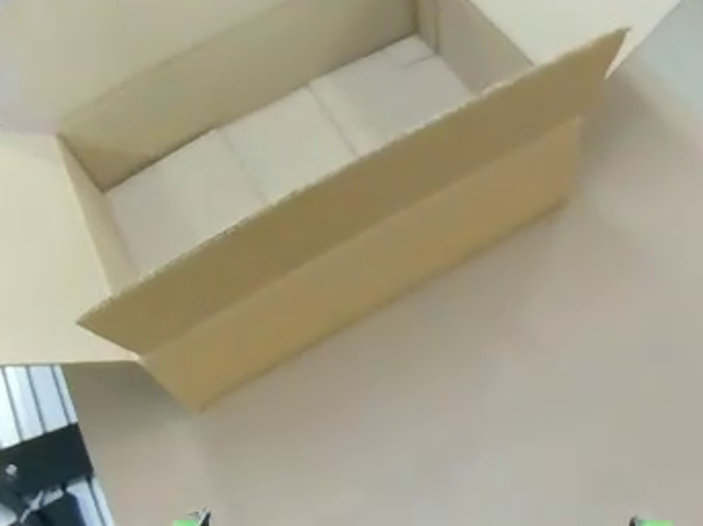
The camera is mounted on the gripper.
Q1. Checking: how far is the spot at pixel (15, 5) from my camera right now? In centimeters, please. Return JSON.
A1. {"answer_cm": 51.8}

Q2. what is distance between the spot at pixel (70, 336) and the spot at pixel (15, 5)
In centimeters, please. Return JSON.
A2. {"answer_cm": 27.0}

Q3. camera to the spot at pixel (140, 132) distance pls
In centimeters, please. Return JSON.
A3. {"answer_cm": 64.8}

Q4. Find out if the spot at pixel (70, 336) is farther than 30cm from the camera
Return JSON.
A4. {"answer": true}

